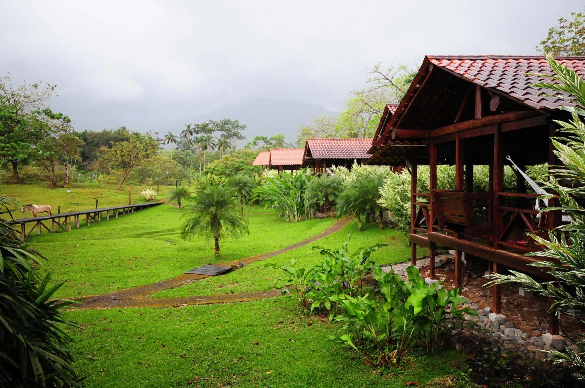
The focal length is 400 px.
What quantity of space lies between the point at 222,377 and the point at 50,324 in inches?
81.9

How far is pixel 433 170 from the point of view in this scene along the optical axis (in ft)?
24.7

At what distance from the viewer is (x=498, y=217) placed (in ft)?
18.5

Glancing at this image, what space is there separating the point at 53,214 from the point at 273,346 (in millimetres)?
19436

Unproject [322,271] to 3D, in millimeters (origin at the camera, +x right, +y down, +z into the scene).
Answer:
(535, 1371, 7035)

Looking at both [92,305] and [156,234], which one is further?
[156,234]

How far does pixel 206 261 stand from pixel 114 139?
143 feet

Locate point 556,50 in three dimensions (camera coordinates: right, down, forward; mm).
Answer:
(14828, -8088, 22266)

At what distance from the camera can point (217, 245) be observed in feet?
43.1

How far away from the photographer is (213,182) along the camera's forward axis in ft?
50.1

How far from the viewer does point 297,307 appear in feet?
22.7

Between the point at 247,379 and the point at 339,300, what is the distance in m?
1.72

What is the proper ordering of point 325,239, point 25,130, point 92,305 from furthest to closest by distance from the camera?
point 25,130, point 325,239, point 92,305

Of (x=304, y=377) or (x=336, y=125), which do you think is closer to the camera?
(x=304, y=377)

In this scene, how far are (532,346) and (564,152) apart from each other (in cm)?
321

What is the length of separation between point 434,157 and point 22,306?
265 inches

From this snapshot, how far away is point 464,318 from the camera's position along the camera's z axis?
5.39 metres

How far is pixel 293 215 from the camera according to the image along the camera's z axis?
21.8 meters

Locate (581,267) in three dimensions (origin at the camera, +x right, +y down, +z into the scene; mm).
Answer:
(2028, 520, 2783)

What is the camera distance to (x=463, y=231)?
6809mm

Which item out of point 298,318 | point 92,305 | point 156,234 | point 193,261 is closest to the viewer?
point 298,318

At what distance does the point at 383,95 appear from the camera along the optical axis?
3572 centimetres

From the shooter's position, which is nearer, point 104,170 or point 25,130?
point 25,130
